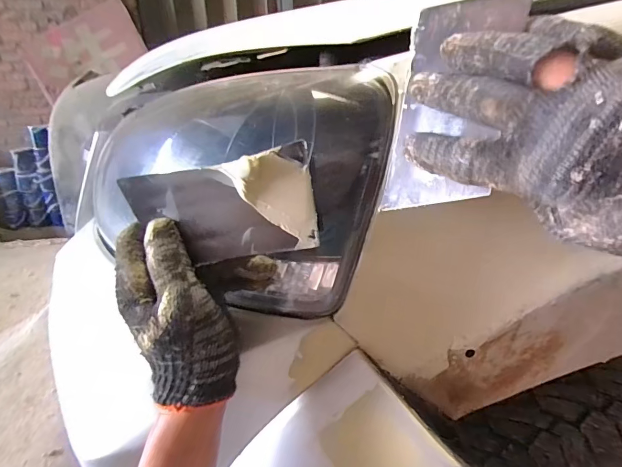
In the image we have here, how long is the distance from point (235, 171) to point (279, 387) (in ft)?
0.583

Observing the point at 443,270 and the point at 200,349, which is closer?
the point at 200,349

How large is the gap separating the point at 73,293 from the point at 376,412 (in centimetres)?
49.7

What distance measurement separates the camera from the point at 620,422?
1.263ft

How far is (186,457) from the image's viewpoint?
0.237 meters

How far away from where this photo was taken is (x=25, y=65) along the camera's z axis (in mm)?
1620

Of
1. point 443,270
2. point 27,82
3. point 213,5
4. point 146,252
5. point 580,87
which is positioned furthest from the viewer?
point 213,5

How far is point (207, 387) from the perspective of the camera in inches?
9.29

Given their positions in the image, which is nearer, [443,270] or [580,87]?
[580,87]

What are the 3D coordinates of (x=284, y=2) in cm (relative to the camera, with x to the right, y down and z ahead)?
(-15.6, -134.6, 217.3)

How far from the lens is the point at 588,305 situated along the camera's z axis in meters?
0.284

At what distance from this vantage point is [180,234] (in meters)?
0.254

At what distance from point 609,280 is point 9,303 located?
161.3 centimetres

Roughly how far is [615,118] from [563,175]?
0.097 feet

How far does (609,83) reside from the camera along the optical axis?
0.556ft

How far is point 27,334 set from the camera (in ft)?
3.740

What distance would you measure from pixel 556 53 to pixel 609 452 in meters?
0.398

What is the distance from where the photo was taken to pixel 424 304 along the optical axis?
0.281 meters

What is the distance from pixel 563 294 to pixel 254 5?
2.378 meters

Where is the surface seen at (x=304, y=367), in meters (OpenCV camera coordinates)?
(-0.005, 0.107, 0.298)

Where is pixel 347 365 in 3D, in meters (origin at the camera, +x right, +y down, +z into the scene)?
(0.028, 0.102, 0.289)

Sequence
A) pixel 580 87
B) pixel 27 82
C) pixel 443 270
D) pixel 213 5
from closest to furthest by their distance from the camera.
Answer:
pixel 580 87, pixel 443 270, pixel 27 82, pixel 213 5

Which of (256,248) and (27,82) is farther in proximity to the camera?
(27,82)
